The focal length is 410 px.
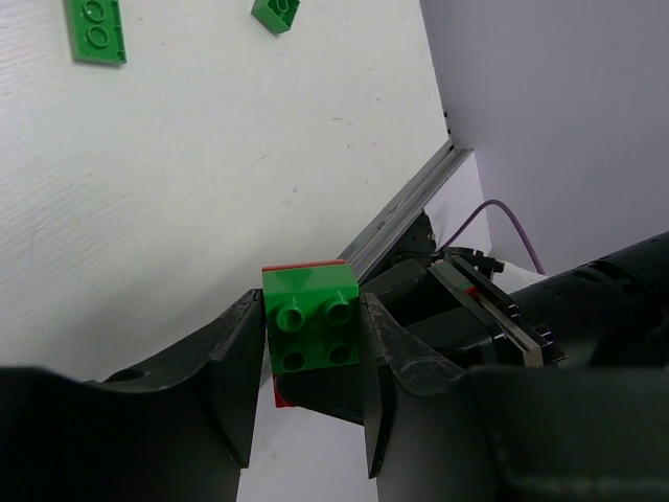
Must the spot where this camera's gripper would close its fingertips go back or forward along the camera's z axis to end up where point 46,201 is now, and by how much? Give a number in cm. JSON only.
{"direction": "forward", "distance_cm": 12.8}

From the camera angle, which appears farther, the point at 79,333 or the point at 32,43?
the point at 79,333

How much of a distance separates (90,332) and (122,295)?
0.035 m

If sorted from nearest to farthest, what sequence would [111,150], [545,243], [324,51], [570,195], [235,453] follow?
[235,453] < [111,150] < [324,51] < [570,195] < [545,243]

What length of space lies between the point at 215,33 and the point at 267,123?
8.8 cm

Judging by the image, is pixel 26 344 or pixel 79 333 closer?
pixel 26 344

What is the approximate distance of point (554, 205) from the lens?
0.706 metres

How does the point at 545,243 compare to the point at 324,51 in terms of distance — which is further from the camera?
the point at 545,243

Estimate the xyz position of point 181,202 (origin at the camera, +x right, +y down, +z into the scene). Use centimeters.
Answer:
(-12.4, -4.5, 34.9)

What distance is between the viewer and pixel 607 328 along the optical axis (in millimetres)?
168

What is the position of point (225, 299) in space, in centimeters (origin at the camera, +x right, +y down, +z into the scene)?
(-9.7, 4.3, 39.3)

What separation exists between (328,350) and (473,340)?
5.1 cm

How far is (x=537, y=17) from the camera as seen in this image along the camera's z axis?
54.2 cm

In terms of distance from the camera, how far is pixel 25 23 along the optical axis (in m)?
0.258

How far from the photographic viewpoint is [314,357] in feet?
0.469

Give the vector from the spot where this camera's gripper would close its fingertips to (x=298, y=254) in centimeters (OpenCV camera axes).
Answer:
(-2.6, -1.7, 30.7)

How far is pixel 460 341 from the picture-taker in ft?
0.472

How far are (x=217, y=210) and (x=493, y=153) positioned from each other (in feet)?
1.738

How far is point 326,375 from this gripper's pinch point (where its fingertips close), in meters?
0.032

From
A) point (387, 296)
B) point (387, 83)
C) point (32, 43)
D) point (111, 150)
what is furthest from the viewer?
point (387, 83)

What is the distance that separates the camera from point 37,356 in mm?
286

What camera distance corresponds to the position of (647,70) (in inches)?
20.14

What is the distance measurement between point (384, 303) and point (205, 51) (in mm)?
284

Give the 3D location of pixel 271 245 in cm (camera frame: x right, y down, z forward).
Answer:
(-5.7, -1.0, 42.6)

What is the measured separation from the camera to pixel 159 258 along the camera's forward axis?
0.341 meters

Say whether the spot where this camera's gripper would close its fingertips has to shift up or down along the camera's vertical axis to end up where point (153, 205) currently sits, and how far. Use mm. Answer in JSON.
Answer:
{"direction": "up", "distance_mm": 57}
